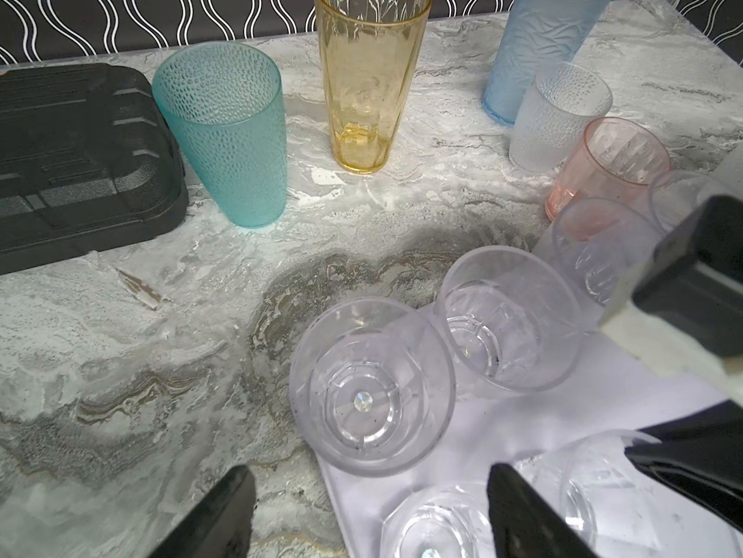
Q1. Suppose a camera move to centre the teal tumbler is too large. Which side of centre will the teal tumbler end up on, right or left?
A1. right

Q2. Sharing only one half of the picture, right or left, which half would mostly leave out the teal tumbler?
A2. right

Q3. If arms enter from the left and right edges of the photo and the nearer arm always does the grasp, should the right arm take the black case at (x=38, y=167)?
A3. no

